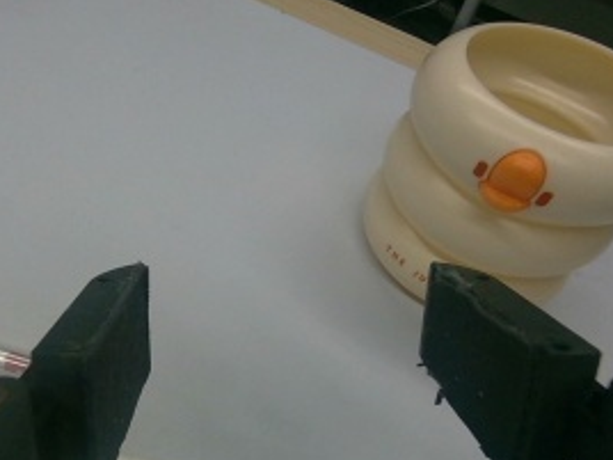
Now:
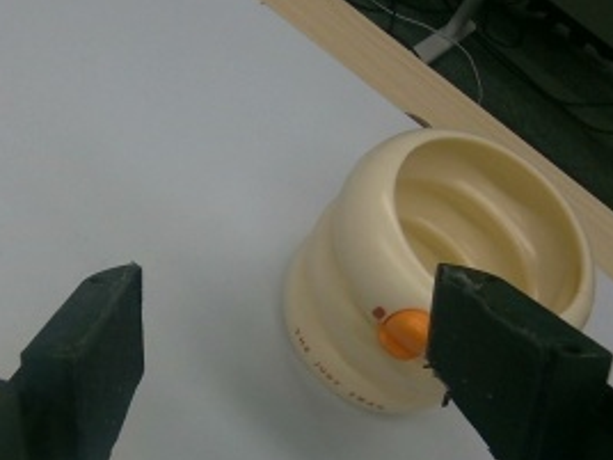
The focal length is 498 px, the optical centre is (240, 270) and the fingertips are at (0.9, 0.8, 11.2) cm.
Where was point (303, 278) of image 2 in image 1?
[383, 195]
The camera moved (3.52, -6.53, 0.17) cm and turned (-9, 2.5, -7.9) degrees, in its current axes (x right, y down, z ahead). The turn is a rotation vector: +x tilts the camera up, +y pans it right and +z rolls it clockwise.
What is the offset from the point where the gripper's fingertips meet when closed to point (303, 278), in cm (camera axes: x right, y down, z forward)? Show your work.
In image 1: (383, 195)
Lens distortion: small
Corrected for the turn = (383, 195) rotated by (9, -2.5, 7.9) degrees = (379, 134)
Shift in y = 134 - 278 = -144 px
Pixels from centre = 134 - 270 = -136 px
Depth = (focal length * move down - pixels from centre * move ahead) / shift = (498 * (-6.53) - (-136) * 0.17) / (-144) = (-3251.94 - (-23.12)) / (-144) = -3228.82 / (-144) = 22.4 cm
Right of the camera = (x - centre x) * depth / focal length = (303 - 240) * 22.4 / 498 = 2.8 cm
Down from the camera = (y - centre y) * depth / focal length = (278 - 270) * 22.4 / 498 = 0.4 cm
Offset = (right, down, depth) - fingertips = (2.8, 0.4, 22.4) - (0.9, 0.8, 11.2) = (1.9, -0.4, 11.2) cm
Between the fingers? no
